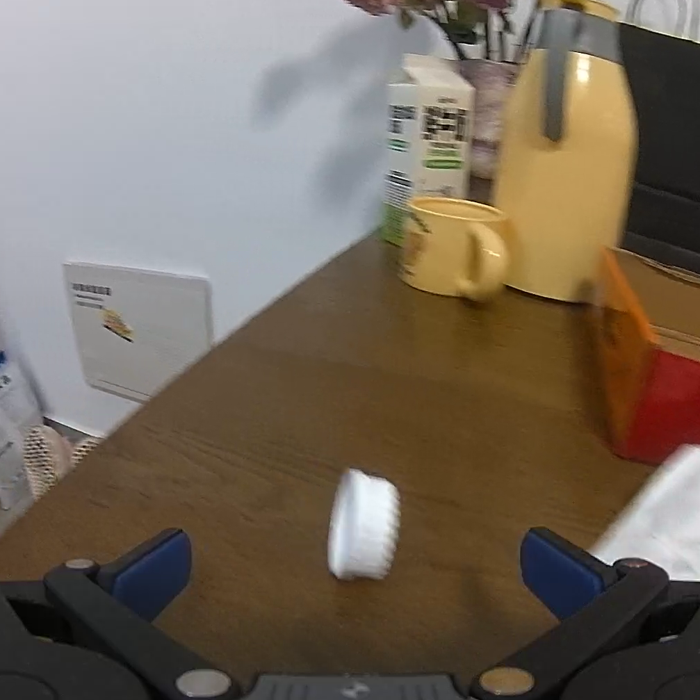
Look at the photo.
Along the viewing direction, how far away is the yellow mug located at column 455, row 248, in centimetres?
about 43.4 cm
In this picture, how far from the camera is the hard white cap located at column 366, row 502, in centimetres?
about 18.1 cm
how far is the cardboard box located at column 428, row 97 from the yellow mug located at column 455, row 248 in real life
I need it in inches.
about 7.7 in
